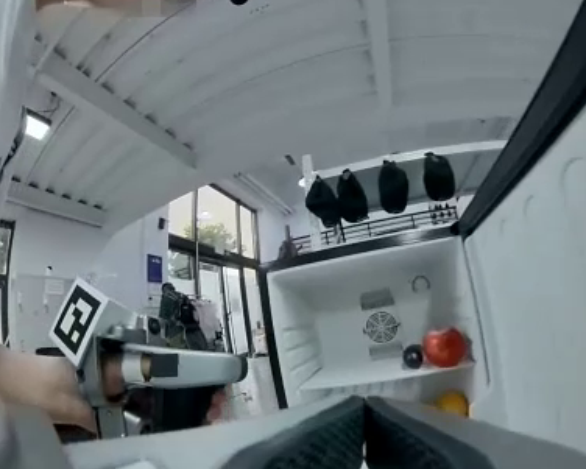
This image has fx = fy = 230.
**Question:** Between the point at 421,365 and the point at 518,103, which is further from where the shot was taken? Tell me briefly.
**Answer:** the point at 518,103

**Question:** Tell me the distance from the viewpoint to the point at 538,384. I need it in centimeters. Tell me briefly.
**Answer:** Close to 11 cm.

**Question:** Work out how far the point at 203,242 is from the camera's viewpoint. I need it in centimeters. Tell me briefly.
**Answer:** 551 cm from the camera.

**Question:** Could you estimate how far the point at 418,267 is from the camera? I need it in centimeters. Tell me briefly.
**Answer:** The camera is 53 cm from the point at 418,267.

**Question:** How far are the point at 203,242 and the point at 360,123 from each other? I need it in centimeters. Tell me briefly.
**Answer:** Around 447 cm.

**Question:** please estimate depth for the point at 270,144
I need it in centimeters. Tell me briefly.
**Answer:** Looks like 236 cm.

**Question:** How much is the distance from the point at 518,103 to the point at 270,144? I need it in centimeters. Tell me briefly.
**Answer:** About 246 cm, straight-line.

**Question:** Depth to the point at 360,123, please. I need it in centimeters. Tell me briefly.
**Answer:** The camera is 208 cm from the point at 360,123.

